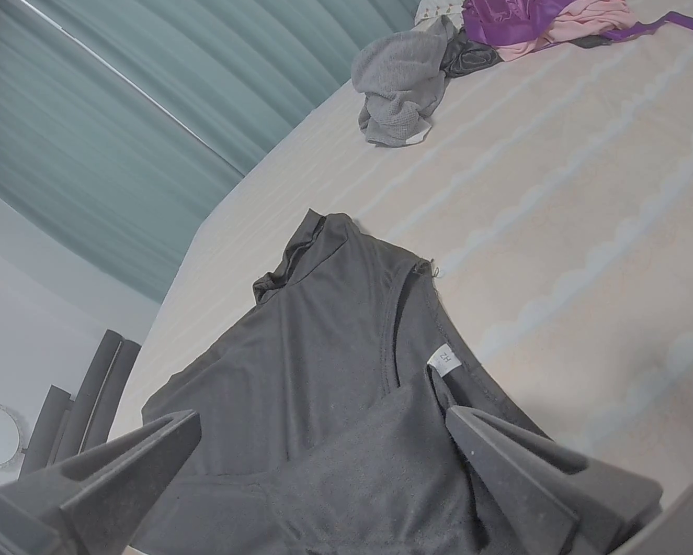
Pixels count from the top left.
More than 7 centimeters between the camera and the spot at pixel (342, 473)?
(A) No (B) Yes
Answer:
(B)
What's the depth of the spot at pixel (264, 421) in this frame?
(A) 24.2 centimeters (B) 37.0 centimeters (C) 15.9 centimeters (D) 56.6 centimeters
Answer:
(A)
From this vantage point, how far off is the spot at pixel (95, 245)?
(A) 81.4 centimeters (B) 166.1 centimeters (C) 39.9 centimeters
Answer:
(B)
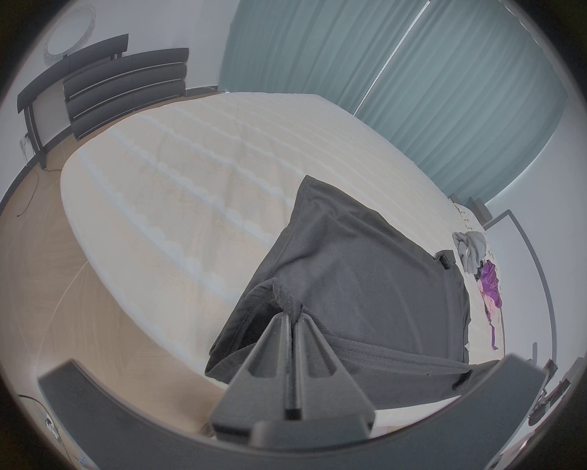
More than 10 centimeters between the camera and the spot at pixel (190, 210)?
(A) No (B) Yes
Answer:
(B)
What's the depth of the spot at pixel (163, 140) in this frame?
(A) 42.8 centimeters (B) 20.6 centimeters (C) 29.7 centimeters
Answer:
(B)
From this vantage point, how far off is the spot at pixel (231, 242)?
(A) 37.5 centimeters (B) 17.2 centimeters
Answer:
(B)
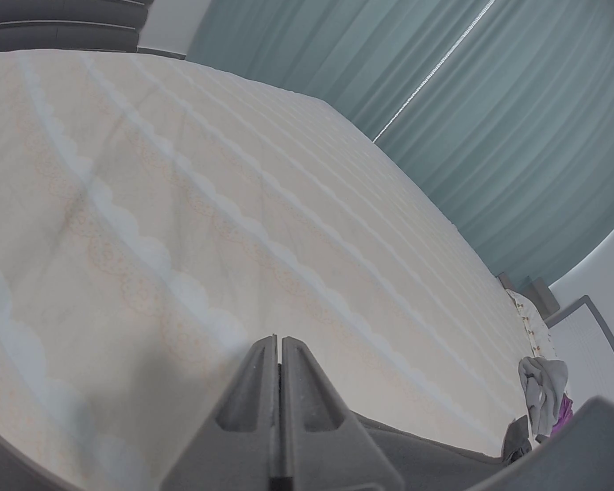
More than 4.3 centimeters between the camera and the spot at pixel (92, 290)?
(A) No (B) Yes
Answer:
(B)
What's the depth of the spot at pixel (209, 21) in this frame?
(A) 225.9 centimeters (B) 115.4 centimeters (C) 30.1 centimeters (D) 58.9 centimeters
Answer:
(B)
From this vantage point, how far off is the spot at pixel (439, 372)?
(A) 30.6 centimeters (B) 21.7 centimeters (C) 15.3 centimeters (D) 43.3 centimeters
Answer:
(B)
